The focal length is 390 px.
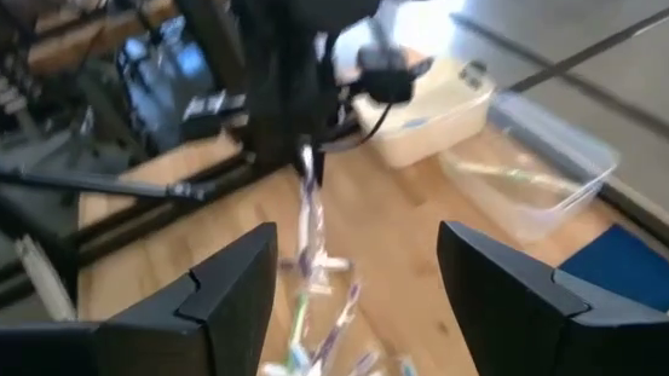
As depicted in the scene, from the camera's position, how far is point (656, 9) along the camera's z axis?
2.086 metres

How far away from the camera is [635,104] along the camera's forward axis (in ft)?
5.556

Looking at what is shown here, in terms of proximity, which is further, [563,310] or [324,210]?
[324,210]

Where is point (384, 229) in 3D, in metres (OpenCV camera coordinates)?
(0.071, 0.059, 0.572)

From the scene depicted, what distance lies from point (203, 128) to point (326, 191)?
0.349 m

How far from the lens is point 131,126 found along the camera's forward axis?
5.296 feet

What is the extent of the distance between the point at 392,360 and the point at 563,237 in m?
0.267

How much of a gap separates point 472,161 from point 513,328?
573 millimetres

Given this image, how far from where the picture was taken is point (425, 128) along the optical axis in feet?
1.930

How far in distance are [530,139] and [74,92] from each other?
1.622m

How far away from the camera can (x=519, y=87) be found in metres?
1.920

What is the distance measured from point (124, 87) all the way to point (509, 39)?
201.1 cm

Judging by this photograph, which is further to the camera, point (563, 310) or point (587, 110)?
point (587, 110)

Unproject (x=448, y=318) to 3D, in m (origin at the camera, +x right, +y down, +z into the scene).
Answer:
(0.135, 0.154, 0.473)

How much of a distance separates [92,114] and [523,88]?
201.8 cm

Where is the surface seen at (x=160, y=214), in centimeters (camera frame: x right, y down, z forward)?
(-29.6, 4.5, 66.5)

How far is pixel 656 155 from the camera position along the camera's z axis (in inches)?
59.55

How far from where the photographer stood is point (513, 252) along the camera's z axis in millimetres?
87

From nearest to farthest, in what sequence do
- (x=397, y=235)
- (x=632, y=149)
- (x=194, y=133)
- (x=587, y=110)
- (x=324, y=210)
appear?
(x=194, y=133) < (x=397, y=235) < (x=324, y=210) < (x=632, y=149) < (x=587, y=110)

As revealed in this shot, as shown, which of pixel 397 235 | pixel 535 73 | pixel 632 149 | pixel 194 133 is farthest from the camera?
pixel 535 73

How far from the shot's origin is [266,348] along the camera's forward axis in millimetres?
493

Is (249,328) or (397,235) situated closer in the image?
(249,328)

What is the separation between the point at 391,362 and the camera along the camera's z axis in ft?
1.489
